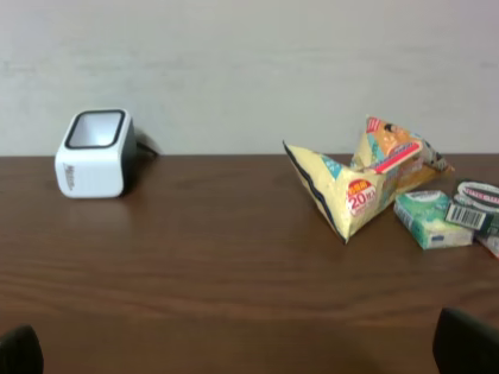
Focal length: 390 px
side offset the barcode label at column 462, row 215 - 23 centimeters right
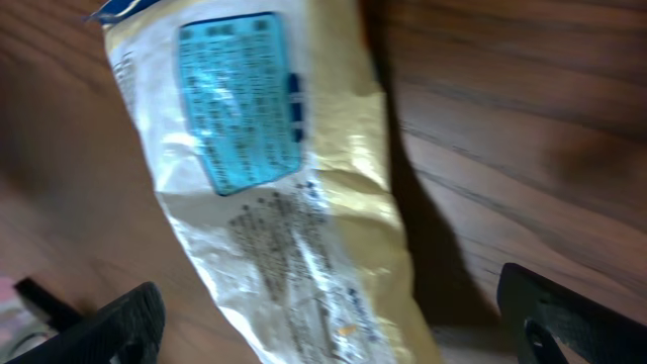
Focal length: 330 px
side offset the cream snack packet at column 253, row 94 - 2 centimeters left
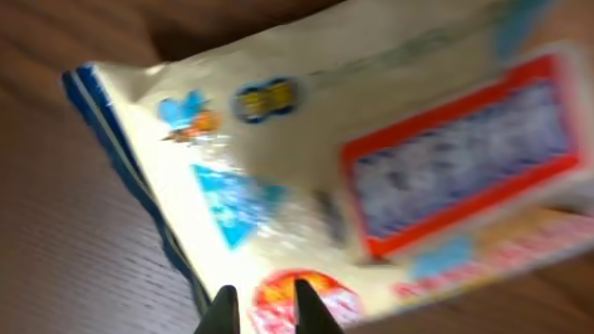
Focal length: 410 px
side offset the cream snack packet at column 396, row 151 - 5 centimeters right
